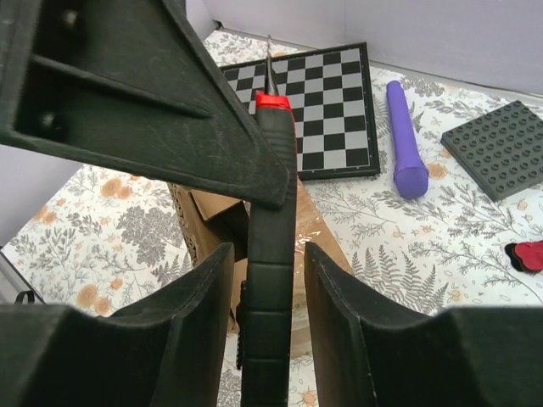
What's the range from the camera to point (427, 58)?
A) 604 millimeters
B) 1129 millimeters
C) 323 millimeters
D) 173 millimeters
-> A
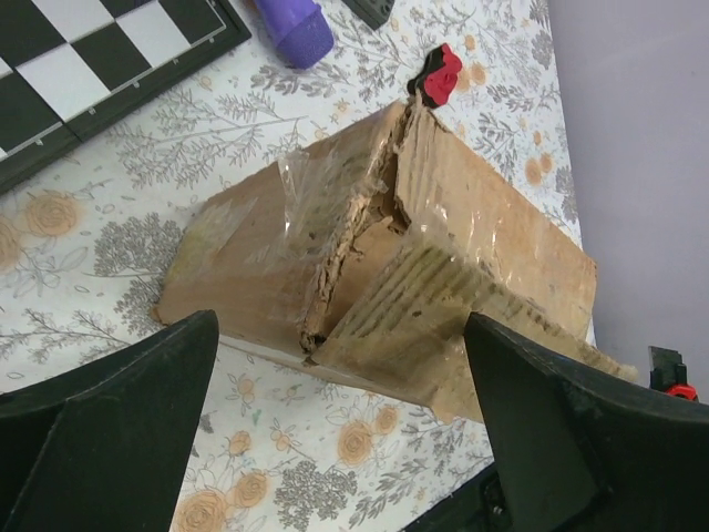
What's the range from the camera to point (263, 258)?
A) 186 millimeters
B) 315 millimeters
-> A
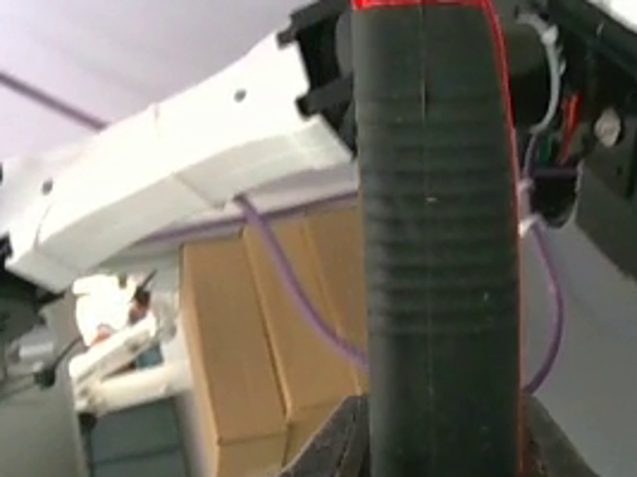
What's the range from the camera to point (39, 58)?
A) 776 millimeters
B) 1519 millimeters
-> A
